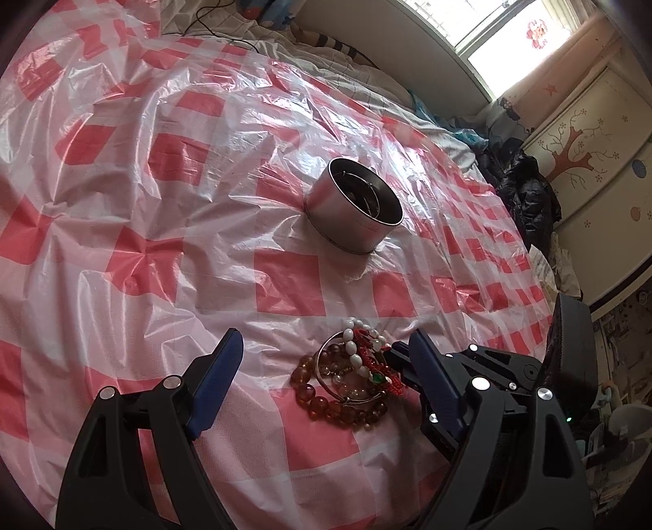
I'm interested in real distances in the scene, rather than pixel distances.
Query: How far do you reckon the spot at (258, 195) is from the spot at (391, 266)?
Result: Roughly 160 millimetres.
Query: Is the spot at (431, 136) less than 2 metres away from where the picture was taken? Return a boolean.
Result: True
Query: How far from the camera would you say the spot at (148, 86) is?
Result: Roughly 181 millimetres.
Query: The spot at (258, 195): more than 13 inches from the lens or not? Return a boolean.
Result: False
